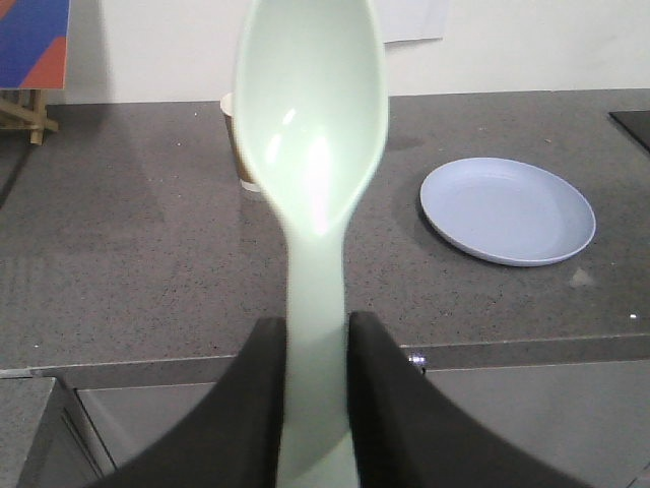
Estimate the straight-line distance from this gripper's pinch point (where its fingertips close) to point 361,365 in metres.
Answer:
0.029

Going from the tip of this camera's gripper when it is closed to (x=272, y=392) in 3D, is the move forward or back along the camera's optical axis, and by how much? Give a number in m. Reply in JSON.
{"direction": "back", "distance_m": 0.036}

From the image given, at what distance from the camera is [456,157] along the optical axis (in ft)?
2.693

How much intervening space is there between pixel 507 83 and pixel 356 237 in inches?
21.49

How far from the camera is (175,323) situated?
562 millimetres

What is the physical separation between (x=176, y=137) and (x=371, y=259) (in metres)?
0.431

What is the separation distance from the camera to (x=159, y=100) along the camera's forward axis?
0.969m

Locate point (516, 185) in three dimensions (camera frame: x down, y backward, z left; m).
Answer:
(-0.059, -0.741, -0.297)

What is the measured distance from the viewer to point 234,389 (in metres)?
0.084

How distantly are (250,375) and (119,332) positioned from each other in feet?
1.687

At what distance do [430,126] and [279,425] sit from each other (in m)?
0.877

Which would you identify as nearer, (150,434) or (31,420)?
(31,420)

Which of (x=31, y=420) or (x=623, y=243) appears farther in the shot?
(x=623, y=243)

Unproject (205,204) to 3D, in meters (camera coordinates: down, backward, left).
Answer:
(-0.030, -0.724, 0.157)

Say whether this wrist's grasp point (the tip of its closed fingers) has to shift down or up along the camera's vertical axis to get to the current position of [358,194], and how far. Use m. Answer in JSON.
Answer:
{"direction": "up", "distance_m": 0.038}

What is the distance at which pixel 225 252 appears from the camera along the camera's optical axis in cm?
64.8

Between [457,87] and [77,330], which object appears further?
[457,87]

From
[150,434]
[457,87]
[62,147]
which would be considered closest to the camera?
[150,434]

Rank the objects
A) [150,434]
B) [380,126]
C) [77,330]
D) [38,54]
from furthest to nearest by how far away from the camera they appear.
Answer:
1. [38,54]
2. [150,434]
3. [77,330]
4. [380,126]

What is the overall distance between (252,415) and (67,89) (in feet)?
3.332

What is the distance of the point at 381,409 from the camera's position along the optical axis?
0.257 feet

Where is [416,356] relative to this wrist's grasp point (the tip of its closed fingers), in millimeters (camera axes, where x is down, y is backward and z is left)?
(111, -423, -110)

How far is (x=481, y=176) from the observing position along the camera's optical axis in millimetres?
757

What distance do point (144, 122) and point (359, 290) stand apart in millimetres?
541

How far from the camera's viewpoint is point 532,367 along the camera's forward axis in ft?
1.919

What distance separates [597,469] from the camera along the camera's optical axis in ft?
2.512

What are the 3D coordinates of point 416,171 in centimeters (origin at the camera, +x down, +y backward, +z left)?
(-8.6, -78.9, -16.1)
